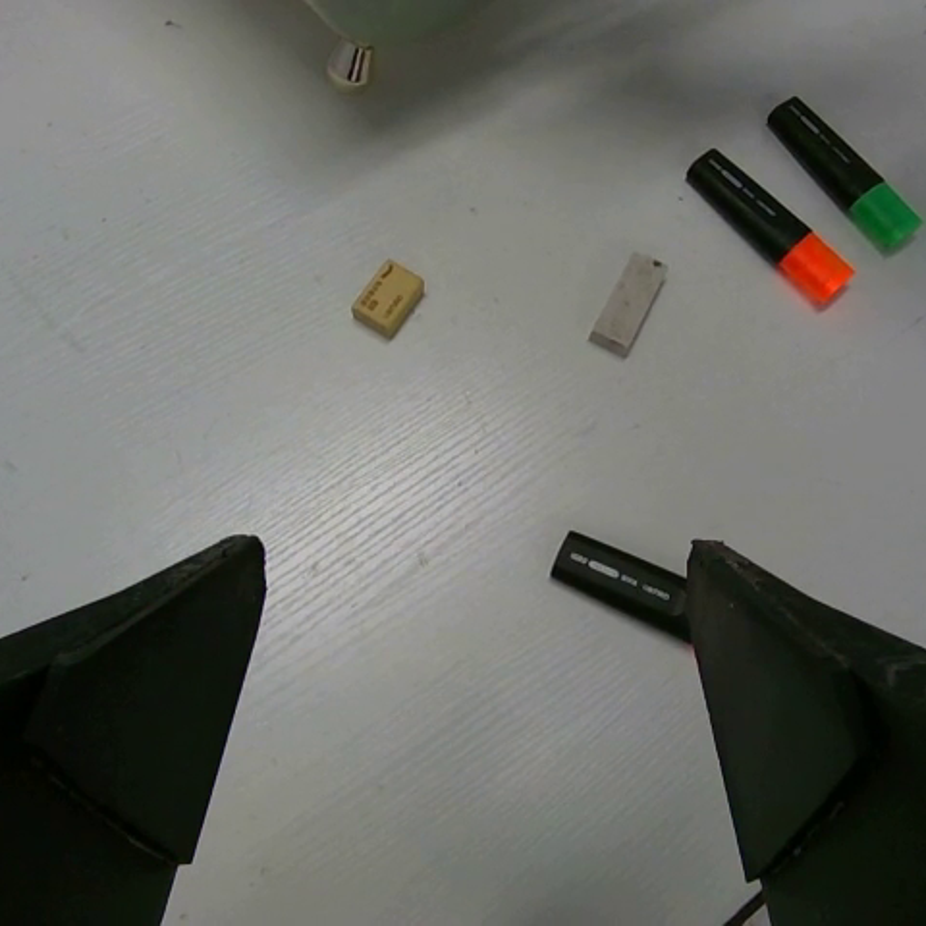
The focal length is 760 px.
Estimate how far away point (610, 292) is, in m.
0.398
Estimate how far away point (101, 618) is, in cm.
9.9
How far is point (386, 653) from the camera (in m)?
0.335
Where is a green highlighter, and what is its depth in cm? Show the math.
Position in the image: (832, 163)
Opposite edges: (775, 108), (907, 240)
Size in pixels = sqrt((907 - 775)^2 + (240 - 108)^2) = 187 px
Real size: about 10.7 cm
Depth = focal length * real size / size in pixels = 760 * 10.7 / 187 = 43.5 cm
